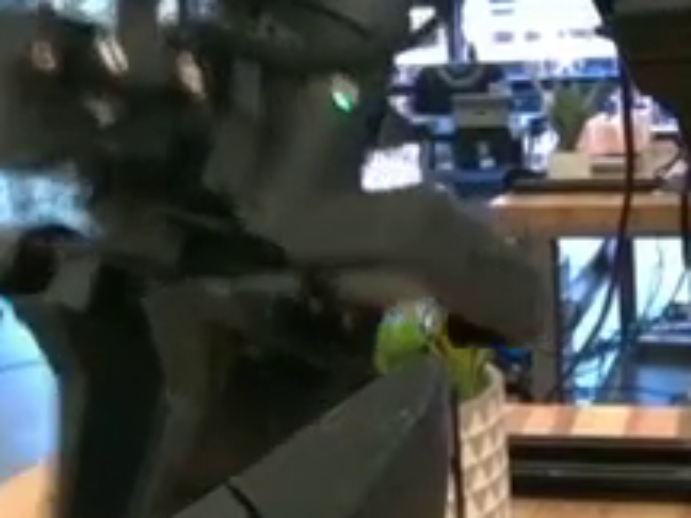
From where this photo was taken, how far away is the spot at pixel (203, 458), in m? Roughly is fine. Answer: around 0.24 m
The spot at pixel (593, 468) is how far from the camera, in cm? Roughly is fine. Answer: around 76 cm
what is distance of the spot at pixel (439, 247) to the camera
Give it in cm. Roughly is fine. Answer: around 21 cm
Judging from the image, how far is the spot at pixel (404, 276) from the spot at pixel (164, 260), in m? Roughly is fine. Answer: around 0.08 m
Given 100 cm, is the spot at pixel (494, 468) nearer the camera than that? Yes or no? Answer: yes
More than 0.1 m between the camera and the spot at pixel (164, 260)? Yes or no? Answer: yes
